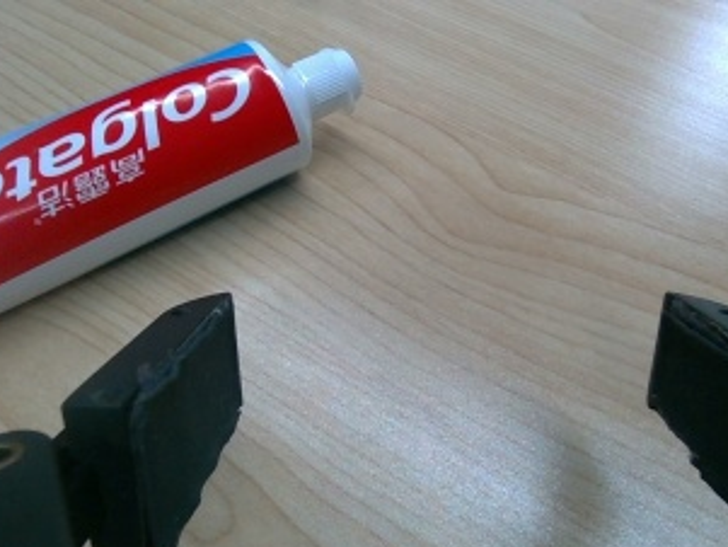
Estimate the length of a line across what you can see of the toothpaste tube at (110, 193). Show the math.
Real size ≈ 3.5 cm
Endpoints: (72, 111), (135, 245)
Size in the image = √((135 − 72)² + (245 − 111)²) = 148 px
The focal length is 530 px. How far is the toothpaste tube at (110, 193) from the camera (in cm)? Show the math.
Depth = focal length × real size / size in the image = 530 × 3.5 / 148 = 12.5 cm
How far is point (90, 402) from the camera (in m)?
0.062
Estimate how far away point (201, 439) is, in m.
0.078
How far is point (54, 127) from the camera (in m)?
0.125
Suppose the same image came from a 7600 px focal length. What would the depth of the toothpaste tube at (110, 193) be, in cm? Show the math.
Depth = focal length × real size / size in the image = 7600 × 3.5 / 148 = 179.7 cm
